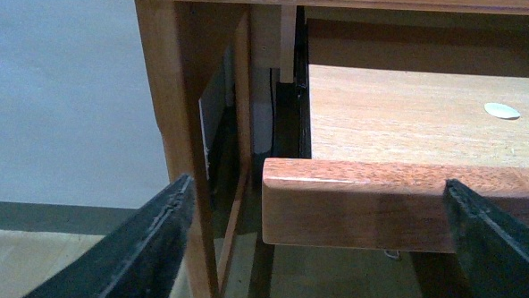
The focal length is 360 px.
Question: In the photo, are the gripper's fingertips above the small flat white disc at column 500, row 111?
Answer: No.

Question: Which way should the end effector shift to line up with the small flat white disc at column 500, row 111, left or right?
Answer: right

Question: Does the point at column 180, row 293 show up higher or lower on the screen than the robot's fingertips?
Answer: Lower.

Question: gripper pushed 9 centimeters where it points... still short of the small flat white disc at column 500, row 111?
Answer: Yes.

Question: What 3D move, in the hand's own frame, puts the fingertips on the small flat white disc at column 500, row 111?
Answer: Right by 15.7 centimeters, down by 6.4 centimeters, forward by 15.9 centimeters.

